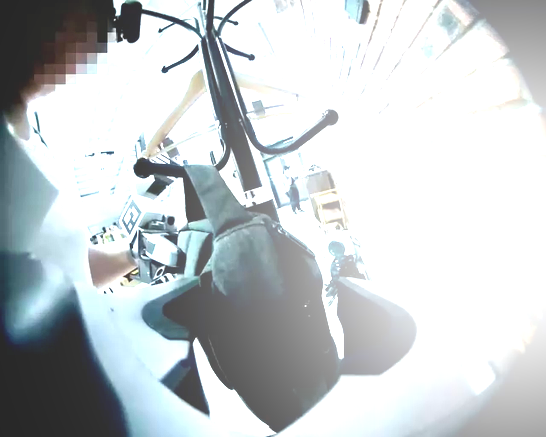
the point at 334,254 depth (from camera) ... 1.21 m.
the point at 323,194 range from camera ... 1.62 m.
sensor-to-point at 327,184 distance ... 2.02 m.
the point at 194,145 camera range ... 4.30 m.
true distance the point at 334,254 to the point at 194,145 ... 5.85 m.
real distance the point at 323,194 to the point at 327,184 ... 0.53 m.
